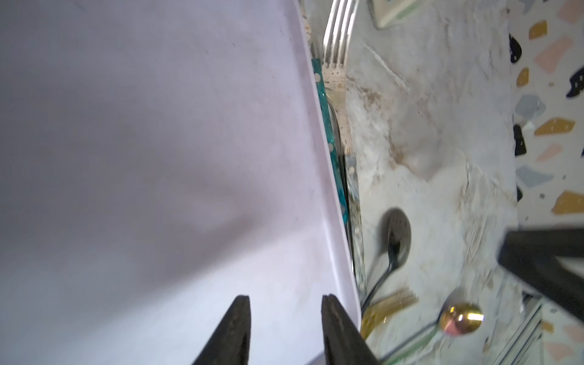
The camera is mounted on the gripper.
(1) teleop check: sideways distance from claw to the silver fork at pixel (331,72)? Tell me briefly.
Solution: From here, 1.3 inches to the right.
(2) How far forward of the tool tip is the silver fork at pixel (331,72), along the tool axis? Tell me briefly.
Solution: Still 4.5 inches.
